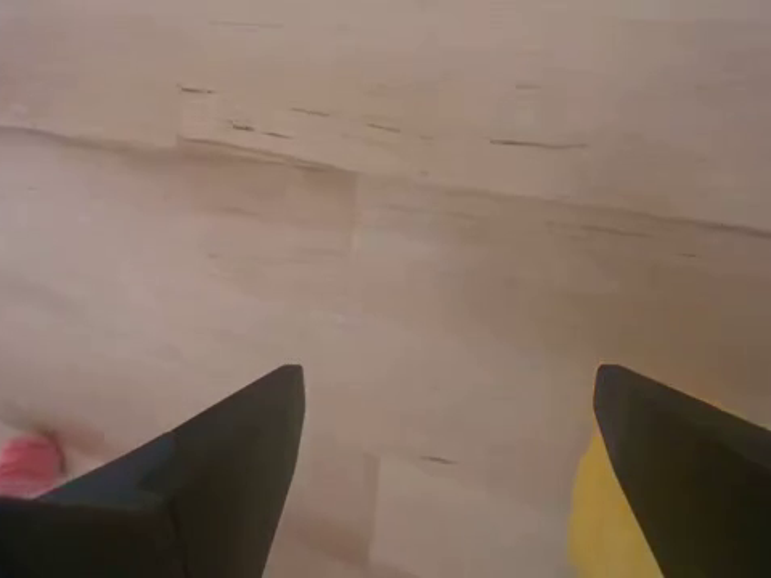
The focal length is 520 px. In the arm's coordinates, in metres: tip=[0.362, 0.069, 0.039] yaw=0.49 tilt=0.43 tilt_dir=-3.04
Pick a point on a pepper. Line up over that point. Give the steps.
Pepper: at (601, 509)
Going straight down, the gripper lands at: (510, 323)
Error right in the picture ≈ 0.031 m
Error up in the picture ≈ -0.053 m
Picture right, in the arm's axes = (cos(yaw), sin(yaw)) = (cos(0.49), sin(0.49)) = (0.882, 0.471)
Picture up, in the arm's axes = (-sin(yaw), cos(yaw)) = (-0.471, 0.882)
Move = error right * picture right + error up * picture up = 0.031 * (0.882, 0.471) + (-0.053) * (-0.471, 0.882) = (0.052, -0.032) m
Goal = tip + move = (0.362, 0.069) + (0.052, -0.032) = (0.414, 0.037) m
Length of the move = sqrt(0.052^2 + (-0.032)^2) = 0.061 m
Already lined up (within 0.02 m)? 0.061 >= 0.02, so no
